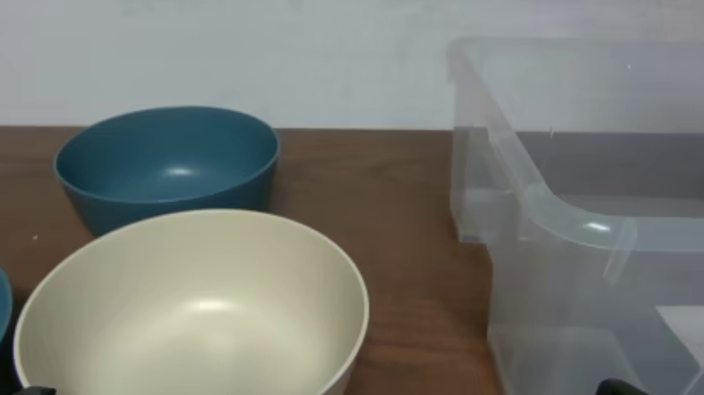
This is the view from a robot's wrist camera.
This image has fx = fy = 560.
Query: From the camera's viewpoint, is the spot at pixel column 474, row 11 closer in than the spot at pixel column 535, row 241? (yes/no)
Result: no
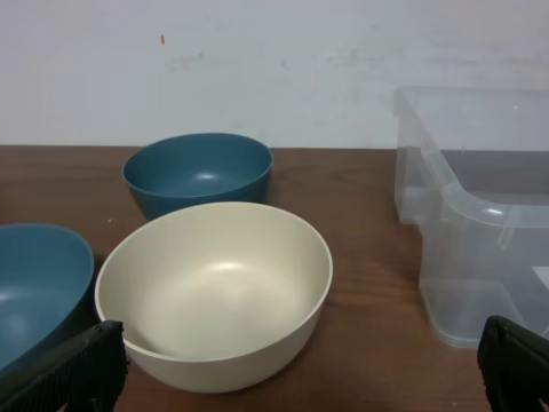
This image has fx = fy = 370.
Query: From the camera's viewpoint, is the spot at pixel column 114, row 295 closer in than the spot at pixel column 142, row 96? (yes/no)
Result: yes
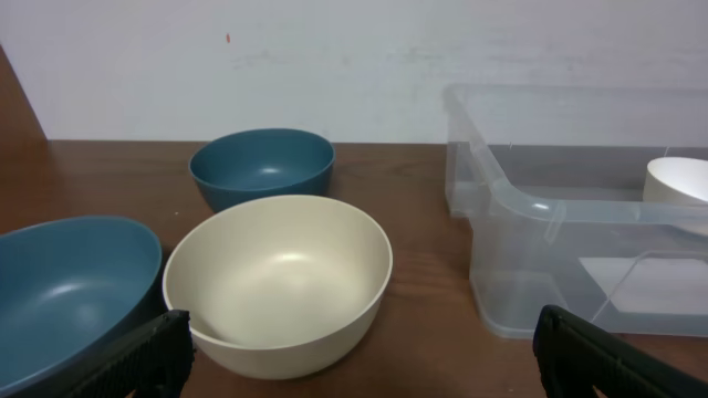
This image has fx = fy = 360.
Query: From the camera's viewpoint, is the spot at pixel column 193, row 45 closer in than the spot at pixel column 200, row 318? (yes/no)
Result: no
